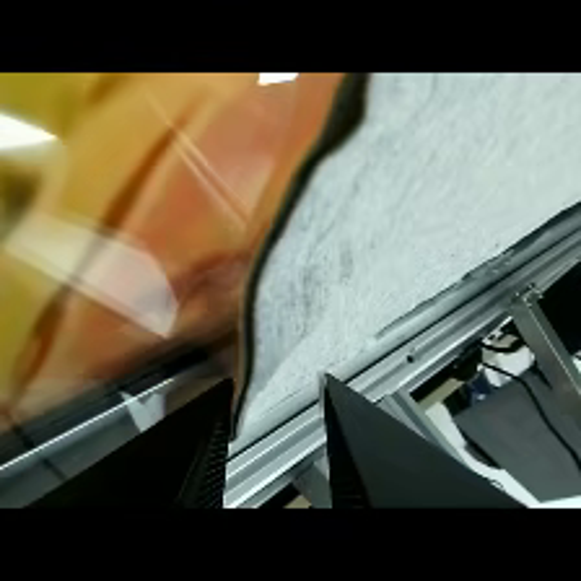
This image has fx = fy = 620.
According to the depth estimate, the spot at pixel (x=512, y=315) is 0.510 meters from the camera.
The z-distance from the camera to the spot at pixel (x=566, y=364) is 0.495 meters.
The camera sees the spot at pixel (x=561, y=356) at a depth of 0.496 meters.
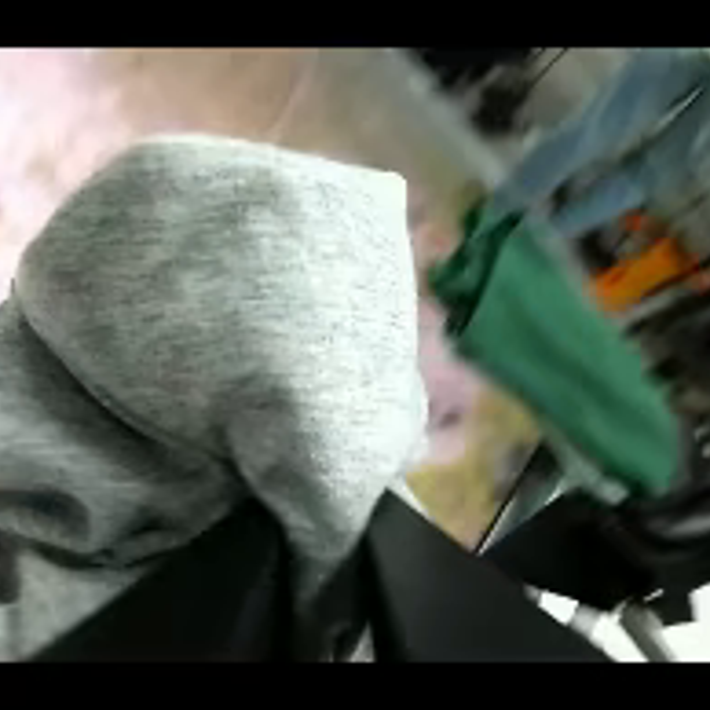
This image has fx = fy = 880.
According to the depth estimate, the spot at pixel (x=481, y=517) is 0.783 meters from the camera.
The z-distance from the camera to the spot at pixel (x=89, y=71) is 0.688 meters.
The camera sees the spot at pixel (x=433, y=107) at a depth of 1.052 meters.
